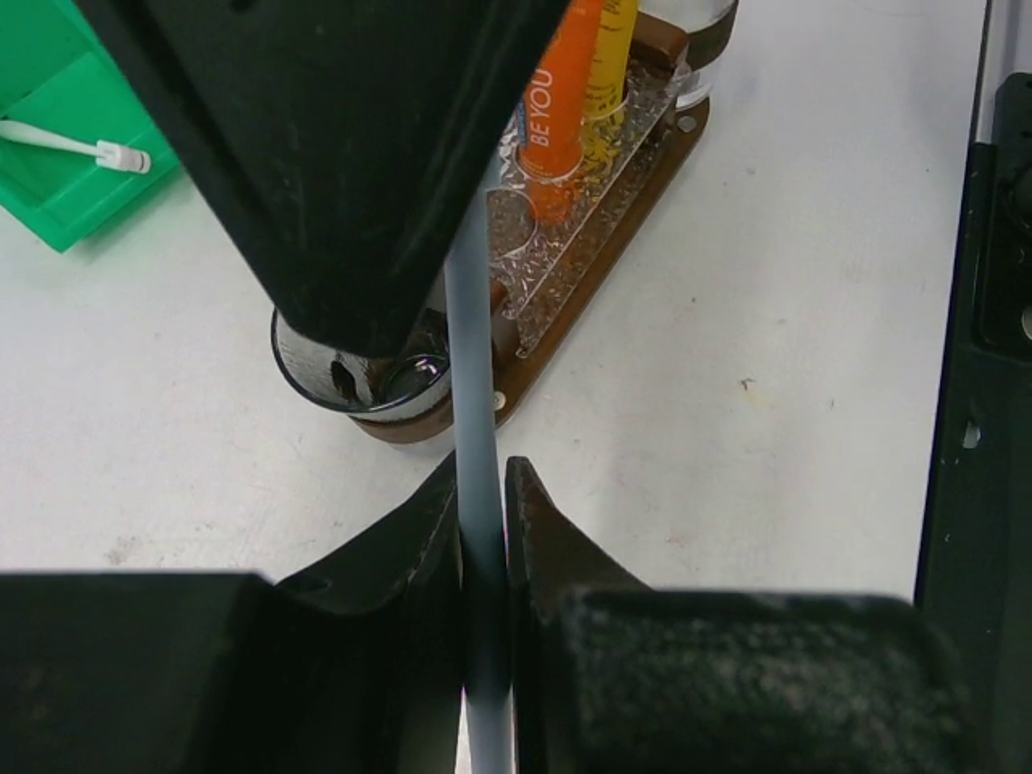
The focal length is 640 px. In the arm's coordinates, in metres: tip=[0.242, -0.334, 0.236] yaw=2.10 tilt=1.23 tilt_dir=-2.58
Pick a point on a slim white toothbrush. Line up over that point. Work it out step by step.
Slim white toothbrush: at (473, 371)
Where the gripper would land: (491, 467)
Offset right in the picture ≈ 0.003 m
Offset up in the picture ≈ 0.004 m
Picture right, in the arm's axes = (cos(yaw), sin(yaw)) = (cos(2.10), sin(2.10)) = (-0.505, 0.863)
Picture up, in the arm's axes = (-sin(yaw), cos(yaw)) = (-0.863, -0.505)
Move = offset right × picture right + offset up × picture up = 0.003 × (-0.505, 0.863) + 0.004 × (-0.863, -0.505) = (-0.005, 0.001) m
New position = tip + move = (0.242, -0.334) + (-0.005, 0.001) = (0.237, -0.333) m
Length of the move = √((-0.005)² + 0.001²) = 0.005 m
Already lined up (within 0.02 m)? 0.005 < 0.02, so yes
